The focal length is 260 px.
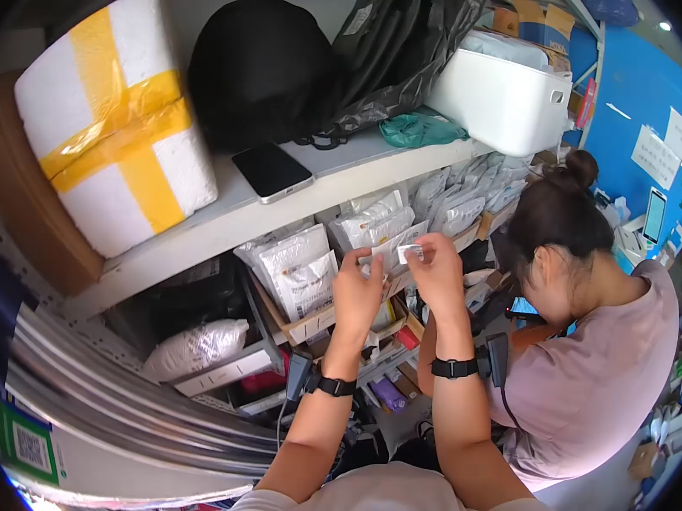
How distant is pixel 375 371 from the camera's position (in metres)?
1.255

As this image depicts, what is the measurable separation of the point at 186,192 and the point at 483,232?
62.7 cm

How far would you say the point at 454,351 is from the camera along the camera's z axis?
29.9cm

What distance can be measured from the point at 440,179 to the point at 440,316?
0.338 metres

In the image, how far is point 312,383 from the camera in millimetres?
330

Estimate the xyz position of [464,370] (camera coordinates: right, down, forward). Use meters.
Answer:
(0.158, 0.148, 0.287)

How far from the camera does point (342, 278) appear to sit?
0.376 meters

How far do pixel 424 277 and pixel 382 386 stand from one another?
1125 millimetres

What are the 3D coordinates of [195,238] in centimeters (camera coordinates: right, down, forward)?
(-17.2, -2.0, 27.6)

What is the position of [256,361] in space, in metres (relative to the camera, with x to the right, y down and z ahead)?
(-0.142, 0.180, 0.402)

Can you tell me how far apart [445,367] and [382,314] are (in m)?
0.424

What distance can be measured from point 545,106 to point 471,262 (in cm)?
56.7

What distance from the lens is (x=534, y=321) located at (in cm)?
44.8

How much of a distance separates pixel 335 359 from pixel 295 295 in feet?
0.398

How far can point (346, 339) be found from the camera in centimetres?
34.7

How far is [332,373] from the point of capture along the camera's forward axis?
1.113ft

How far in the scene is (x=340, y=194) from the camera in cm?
33.4

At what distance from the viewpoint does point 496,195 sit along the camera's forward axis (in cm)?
51.9
